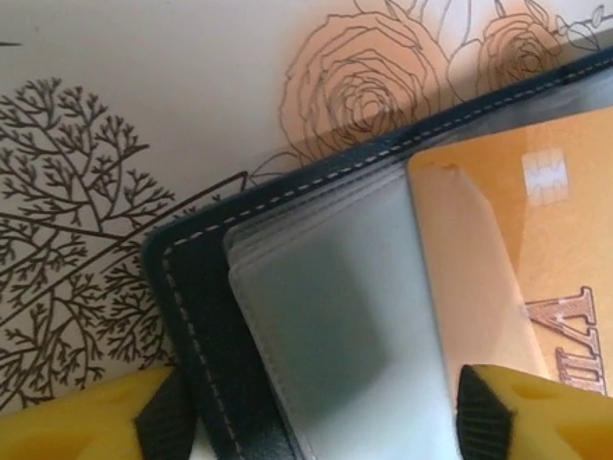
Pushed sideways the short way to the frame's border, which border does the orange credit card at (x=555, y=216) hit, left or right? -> right
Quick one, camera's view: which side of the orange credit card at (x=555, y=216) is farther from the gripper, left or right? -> right
